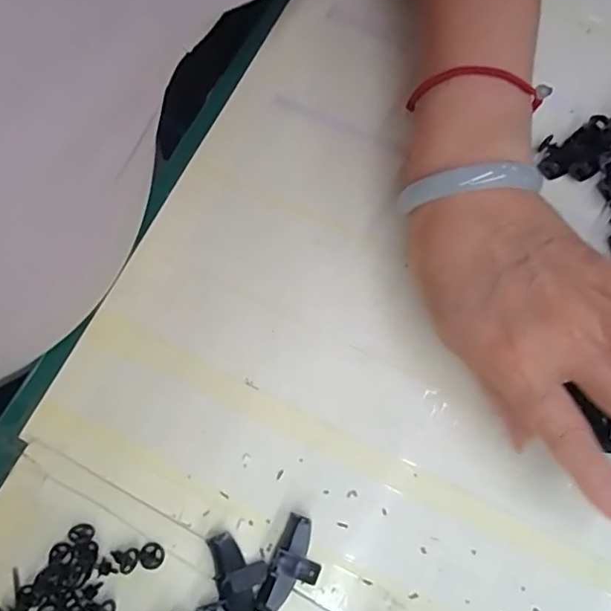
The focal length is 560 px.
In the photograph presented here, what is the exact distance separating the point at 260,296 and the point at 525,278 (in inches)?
4.87

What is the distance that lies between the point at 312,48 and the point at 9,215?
0.596ft

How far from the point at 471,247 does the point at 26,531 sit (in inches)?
9.03

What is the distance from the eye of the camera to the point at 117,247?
29.3 cm

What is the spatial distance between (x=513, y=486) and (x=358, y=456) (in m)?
0.073

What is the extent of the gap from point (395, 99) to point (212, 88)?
0.324 feet

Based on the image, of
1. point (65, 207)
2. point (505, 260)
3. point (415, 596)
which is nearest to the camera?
point (505, 260)

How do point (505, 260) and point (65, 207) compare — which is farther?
point (65, 207)

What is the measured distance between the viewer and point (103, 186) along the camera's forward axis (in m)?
0.275

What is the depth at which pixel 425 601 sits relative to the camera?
24.4 cm

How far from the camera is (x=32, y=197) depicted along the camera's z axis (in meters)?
0.276

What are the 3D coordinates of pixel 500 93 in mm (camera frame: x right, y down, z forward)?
(80, -87, 229)

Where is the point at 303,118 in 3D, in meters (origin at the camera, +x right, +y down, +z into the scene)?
(-0.001, -0.100, 0.300)

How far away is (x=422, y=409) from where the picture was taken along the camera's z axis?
0.265 metres

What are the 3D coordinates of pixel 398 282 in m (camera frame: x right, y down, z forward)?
(0.047, -0.012, 0.280)

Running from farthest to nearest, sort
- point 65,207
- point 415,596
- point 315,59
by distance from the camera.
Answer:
point 315,59, point 65,207, point 415,596

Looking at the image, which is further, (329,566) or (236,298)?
(236,298)

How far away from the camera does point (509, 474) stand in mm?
257

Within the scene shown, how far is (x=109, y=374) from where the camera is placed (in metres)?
0.271

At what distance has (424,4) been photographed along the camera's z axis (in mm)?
291

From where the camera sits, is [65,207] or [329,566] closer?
[329,566]

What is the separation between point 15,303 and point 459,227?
0.742 feet

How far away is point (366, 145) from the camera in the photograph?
296 millimetres
